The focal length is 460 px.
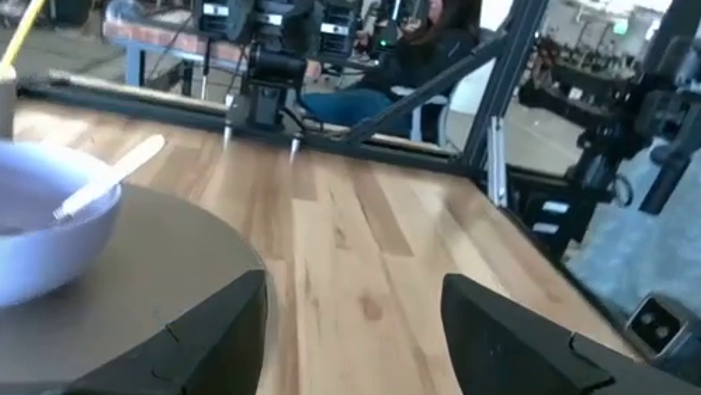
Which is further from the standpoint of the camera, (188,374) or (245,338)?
(245,338)

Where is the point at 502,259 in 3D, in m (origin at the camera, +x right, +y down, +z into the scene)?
(0.183, 0.076, 0.562)

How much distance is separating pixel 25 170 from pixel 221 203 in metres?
0.20

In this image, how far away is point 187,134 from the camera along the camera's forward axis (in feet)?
2.30

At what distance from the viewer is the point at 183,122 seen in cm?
73.9

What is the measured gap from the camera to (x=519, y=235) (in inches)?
25.39

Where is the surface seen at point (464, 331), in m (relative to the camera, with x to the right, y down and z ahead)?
(0.023, 0.028, 0.094)

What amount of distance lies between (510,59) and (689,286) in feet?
7.53

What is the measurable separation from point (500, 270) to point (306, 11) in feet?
1.20

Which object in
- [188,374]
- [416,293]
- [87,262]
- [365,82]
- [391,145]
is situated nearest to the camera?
[188,374]

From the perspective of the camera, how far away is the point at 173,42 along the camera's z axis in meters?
1.73

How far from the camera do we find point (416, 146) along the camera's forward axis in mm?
876

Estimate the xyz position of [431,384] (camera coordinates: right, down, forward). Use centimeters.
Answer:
(5.9, 13.5, 32.6)

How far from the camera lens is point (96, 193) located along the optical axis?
1.071 feet

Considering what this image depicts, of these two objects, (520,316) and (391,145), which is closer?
(520,316)

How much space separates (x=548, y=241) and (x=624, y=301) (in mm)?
2144

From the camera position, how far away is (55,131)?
588 mm

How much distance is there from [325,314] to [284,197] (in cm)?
22.7

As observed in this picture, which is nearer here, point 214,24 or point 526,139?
point 214,24

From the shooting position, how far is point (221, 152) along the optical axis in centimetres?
66.3

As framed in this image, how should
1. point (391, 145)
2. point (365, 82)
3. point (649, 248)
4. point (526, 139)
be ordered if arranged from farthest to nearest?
1. point (526, 139)
2. point (649, 248)
3. point (365, 82)
4. point (391, 145)

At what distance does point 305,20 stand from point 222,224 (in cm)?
24.7

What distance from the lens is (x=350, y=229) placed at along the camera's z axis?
1.746 ft
